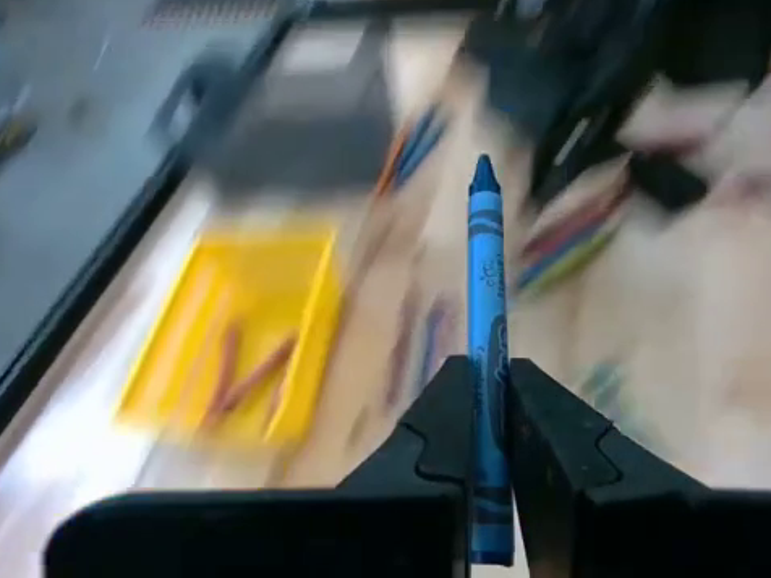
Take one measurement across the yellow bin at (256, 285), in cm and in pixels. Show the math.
Real size ~ 14.7 cm
Edges: (209, 439), (262, 232)
Apparent size = sqrt((262 - 209)**2 + (439 - 232)**2) = 214 px
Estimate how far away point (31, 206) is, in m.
2.03
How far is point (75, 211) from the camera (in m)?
1.96
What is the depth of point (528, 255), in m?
0.40
